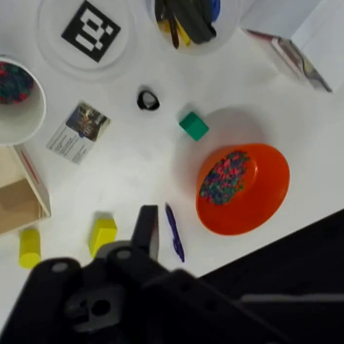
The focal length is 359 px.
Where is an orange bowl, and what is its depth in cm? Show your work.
Position in the image: (260, 210)
Edges: (196, 189), (288, 189)
Size in the image = 288 - 196 = 92 px
True size ≈ 16.1 cm
Depth = focal length · true size / size in the image = 359 · 16.1 / 92 = 62.8 cm
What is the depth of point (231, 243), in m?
0.737
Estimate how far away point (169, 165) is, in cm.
59.4
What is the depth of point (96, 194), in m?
0.568
